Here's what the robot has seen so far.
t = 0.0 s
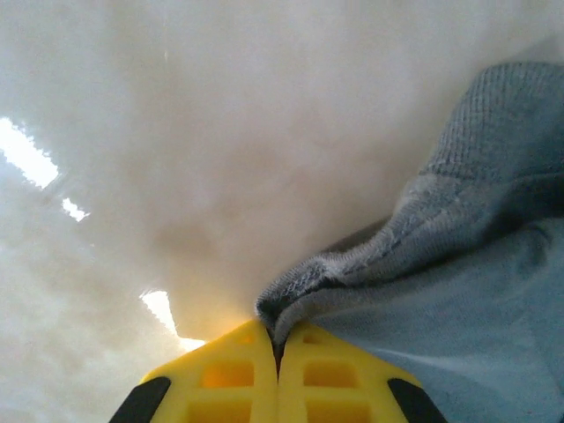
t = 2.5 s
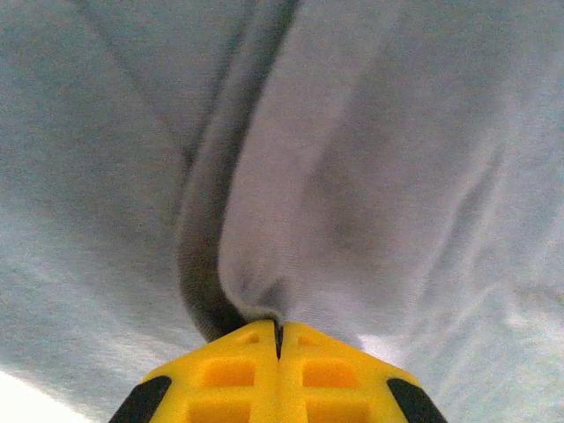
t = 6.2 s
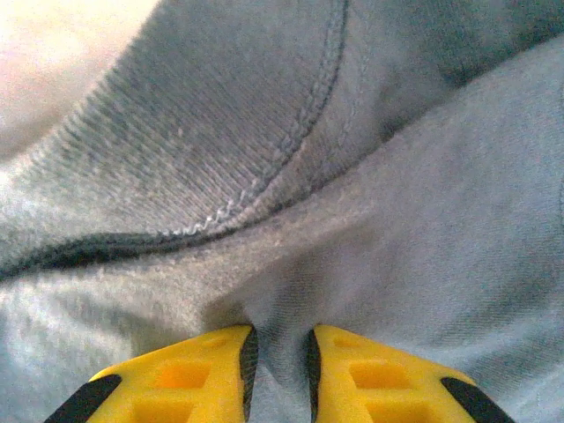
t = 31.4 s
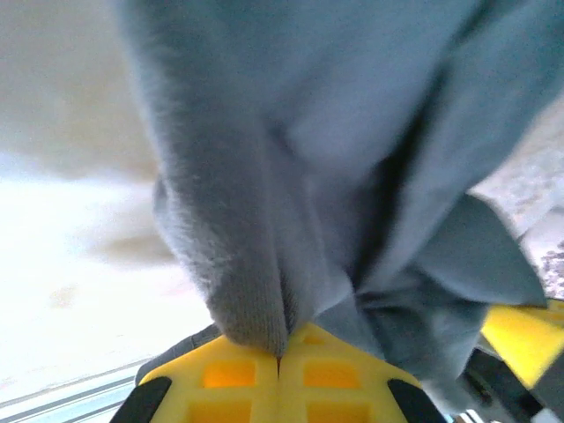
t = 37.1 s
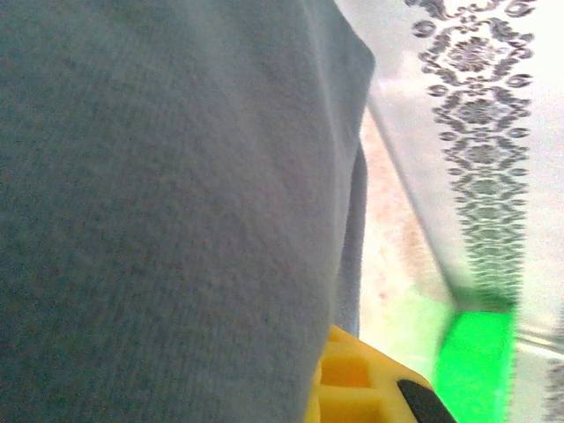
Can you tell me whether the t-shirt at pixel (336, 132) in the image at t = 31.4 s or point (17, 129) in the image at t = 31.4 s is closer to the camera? point (17, 129) in the image at t = 31.4 s
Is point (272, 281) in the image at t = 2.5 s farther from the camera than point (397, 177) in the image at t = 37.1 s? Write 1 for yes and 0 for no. 0
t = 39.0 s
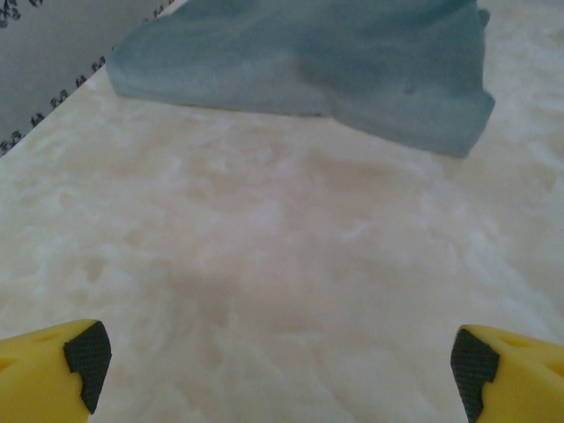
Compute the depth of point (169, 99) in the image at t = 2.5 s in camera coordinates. 7.7 centimeters
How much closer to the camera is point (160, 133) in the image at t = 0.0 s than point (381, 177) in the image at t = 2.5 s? 2.8 centimeters
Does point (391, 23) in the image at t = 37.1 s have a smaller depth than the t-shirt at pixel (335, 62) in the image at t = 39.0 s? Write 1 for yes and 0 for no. 0
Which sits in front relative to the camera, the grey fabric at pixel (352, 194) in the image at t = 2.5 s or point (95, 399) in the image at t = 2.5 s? the grey fabric at pixel (352, 194) in the image at t = 2.5 s
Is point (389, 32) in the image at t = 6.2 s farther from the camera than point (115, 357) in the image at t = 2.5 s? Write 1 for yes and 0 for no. 0
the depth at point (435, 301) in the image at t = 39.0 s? 16.1 centimeters
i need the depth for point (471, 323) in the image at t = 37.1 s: 65.0 centimeters
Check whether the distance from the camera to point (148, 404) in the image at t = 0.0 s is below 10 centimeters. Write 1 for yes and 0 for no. 1
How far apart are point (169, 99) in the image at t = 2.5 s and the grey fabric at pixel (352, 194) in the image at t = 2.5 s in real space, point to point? 5.3 centimeters
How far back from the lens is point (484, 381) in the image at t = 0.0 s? 10.1 centimeters
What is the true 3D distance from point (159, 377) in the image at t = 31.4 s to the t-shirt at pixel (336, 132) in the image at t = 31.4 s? 9.0 centimeters
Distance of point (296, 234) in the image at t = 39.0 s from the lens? 18.5 centimeters
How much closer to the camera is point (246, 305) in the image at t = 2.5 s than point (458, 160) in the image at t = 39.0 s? 11.4 centimeters
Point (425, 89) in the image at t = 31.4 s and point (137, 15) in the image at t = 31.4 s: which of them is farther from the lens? point (425, 89) in the image at t = 31.4 s
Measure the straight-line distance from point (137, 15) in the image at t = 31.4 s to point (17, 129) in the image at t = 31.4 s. 3.6 centimeters
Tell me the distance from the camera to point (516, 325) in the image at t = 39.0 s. 15.3 centimeters
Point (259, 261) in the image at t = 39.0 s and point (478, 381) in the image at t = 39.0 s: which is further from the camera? point (259, 261) in the image at t = 39.0 s
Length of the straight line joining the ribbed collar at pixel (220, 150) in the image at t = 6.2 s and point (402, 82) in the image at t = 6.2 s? 4.4 centimeters
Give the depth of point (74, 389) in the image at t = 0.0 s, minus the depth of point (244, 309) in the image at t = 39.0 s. -7.1 centimeters
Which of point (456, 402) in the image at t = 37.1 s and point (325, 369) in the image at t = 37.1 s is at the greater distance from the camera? point (456, 402) in the image at t = 37.1 s
